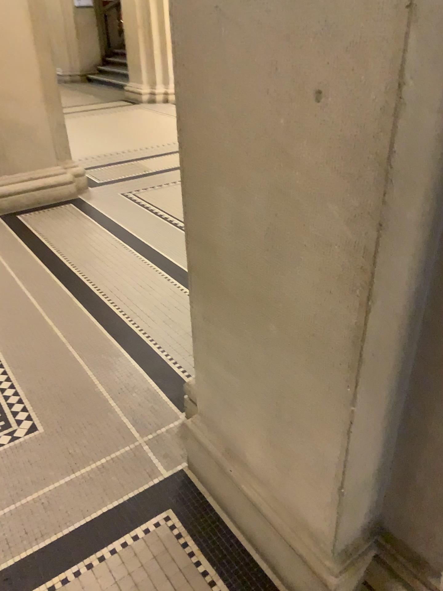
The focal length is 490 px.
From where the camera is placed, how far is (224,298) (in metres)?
1.28

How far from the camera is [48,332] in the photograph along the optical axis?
2645 millimetres

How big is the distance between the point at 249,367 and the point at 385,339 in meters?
0.42

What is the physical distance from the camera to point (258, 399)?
1304mm

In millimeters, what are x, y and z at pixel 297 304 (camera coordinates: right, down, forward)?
(164, 33, 1038)

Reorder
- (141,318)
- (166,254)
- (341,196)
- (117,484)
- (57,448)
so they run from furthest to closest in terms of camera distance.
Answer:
(166,254) > (141,318) > (57,448) > (117,484) > (341,196)

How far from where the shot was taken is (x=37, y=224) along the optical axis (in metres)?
4.09

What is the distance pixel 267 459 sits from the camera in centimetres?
136

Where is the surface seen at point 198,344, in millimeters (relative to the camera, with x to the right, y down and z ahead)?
(-67, 167, 1488)

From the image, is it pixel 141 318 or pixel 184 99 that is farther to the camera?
pixel 141 318

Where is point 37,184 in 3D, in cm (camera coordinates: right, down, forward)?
(-164, -93, 437)

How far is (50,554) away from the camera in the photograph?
154cm

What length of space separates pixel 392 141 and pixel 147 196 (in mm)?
3855

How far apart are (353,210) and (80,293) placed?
2.45 m

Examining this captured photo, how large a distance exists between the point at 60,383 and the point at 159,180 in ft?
9.47

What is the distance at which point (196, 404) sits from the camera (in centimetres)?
165

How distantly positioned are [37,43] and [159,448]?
11.7 ft

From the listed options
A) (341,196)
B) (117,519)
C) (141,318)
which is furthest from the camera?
(141,318)

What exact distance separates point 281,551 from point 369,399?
2.08 ft

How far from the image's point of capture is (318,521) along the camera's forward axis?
4.04 feet

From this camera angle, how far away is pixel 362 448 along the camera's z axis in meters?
1.12

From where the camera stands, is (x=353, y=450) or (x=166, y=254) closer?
(x=353, y=450)
